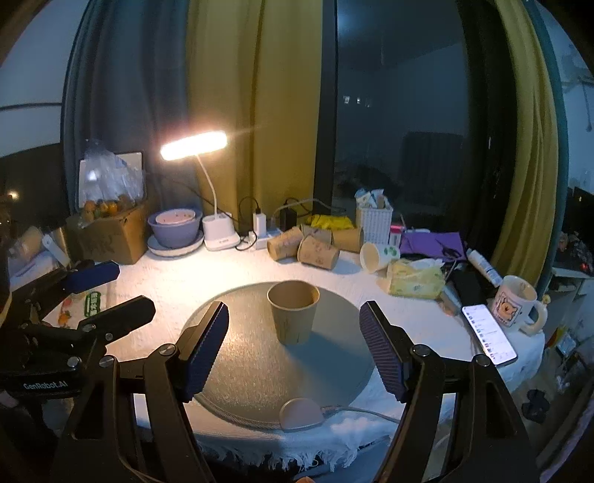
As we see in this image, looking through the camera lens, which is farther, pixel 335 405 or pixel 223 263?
pixel 223 263

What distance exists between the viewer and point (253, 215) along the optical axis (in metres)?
0.649

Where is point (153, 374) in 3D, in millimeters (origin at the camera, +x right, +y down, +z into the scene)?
(-48, 45, 58)

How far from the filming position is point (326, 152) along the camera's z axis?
0.663 m

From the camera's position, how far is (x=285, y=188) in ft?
2.150

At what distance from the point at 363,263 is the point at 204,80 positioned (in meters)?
0.626

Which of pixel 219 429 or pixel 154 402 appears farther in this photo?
pixel 219 429

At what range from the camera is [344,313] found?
0.393 m

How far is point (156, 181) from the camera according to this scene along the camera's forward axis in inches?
24.66

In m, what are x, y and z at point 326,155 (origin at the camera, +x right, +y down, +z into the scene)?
(0.100, -0.270, 0.669)

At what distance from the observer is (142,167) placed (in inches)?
22.82

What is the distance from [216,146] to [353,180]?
0.489 metres

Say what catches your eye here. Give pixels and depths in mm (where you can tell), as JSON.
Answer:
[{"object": "bowl", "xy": [176, 228], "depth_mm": 538}, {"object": "phone", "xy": [488, 333]}, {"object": "cartoon mug", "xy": [514, 305]}, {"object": "lit desk lamp", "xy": [195, 145], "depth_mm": 433}, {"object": "tissue pack", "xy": [416, 282], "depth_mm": 407}, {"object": "small round puck", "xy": [301, 412], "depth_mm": 212}]

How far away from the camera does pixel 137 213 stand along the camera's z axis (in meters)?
0.509

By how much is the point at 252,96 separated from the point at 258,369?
62.9 cm

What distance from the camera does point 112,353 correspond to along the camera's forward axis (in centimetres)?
25.4

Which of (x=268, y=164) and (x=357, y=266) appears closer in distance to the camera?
(x=357, y=266)

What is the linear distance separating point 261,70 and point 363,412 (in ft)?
2.388
